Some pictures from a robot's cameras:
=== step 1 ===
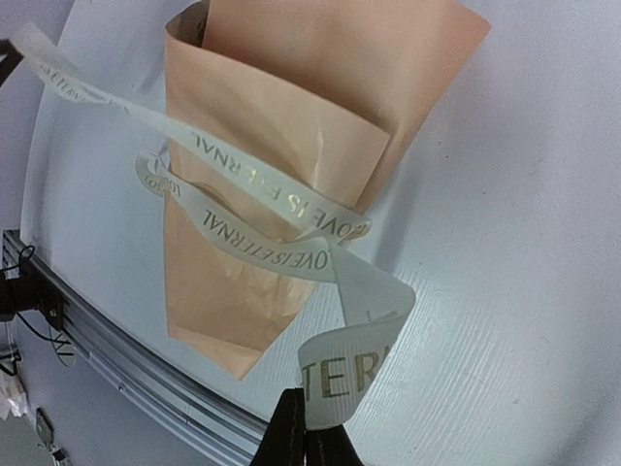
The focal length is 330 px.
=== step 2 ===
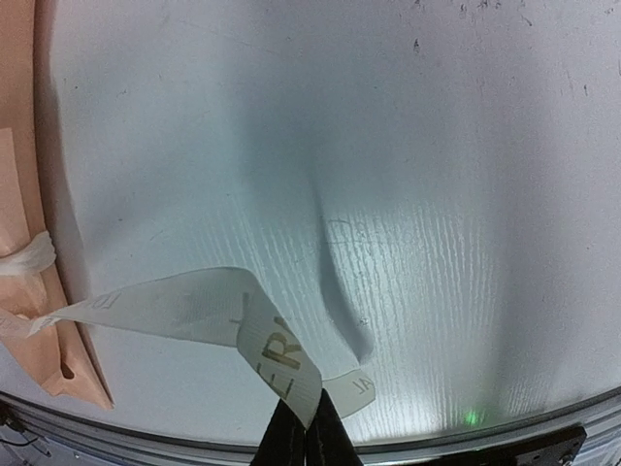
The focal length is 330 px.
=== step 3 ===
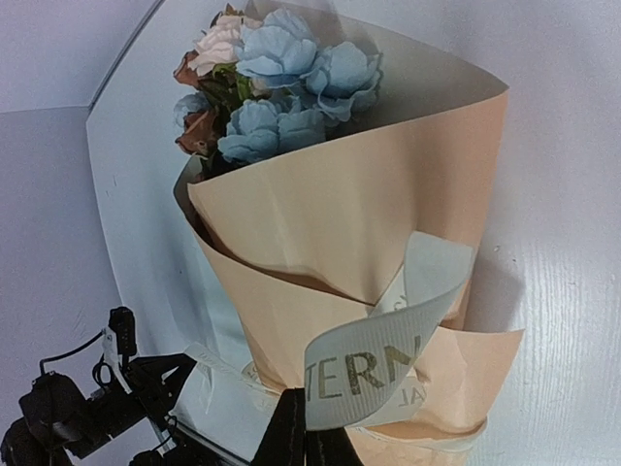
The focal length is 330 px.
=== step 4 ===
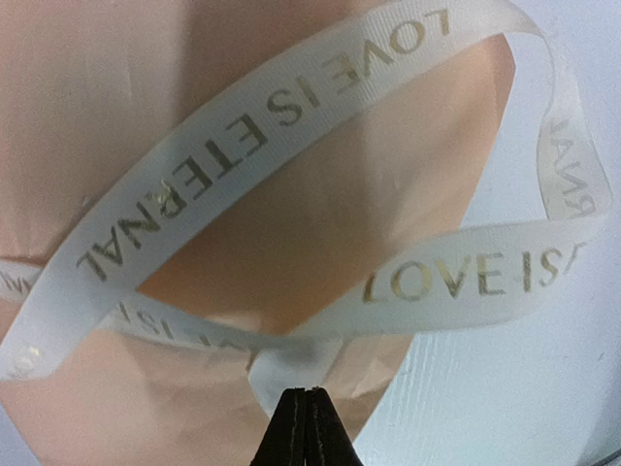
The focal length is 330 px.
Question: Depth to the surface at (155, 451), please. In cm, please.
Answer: 12.1 cm

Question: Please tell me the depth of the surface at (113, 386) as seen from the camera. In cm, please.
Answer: 11.2 cm

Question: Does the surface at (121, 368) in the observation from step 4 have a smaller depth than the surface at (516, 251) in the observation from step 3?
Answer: Yes

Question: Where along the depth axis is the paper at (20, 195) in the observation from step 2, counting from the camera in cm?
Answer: 16.5 cm

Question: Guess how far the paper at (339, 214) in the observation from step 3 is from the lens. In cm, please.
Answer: 16.0 cm

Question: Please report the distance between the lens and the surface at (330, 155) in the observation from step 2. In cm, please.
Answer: 15.6 cm

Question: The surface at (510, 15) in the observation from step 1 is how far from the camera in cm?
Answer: 21.5 cm

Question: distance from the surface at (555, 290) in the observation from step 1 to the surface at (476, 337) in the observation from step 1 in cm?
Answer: 7.9 cm

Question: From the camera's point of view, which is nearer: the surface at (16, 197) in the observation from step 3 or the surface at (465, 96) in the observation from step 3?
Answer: The surface at (465, 96) in the observation from step 3

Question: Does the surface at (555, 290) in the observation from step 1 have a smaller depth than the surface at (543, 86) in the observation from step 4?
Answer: No

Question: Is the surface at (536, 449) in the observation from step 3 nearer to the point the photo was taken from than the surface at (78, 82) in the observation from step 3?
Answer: Yes

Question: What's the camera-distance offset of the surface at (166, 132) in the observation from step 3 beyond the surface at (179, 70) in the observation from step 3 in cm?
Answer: 12.9 cm

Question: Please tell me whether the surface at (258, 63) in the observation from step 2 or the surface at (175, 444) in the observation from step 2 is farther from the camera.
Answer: The surface at (175, 444) in the observation from step 2

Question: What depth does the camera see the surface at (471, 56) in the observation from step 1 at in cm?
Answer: 23.5 cm

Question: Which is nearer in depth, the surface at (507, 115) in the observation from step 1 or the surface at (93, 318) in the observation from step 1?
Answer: The surface at (507, 115) in the observation from step 1

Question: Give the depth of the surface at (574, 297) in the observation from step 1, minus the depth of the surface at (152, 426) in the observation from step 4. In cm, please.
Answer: 9.5 cm

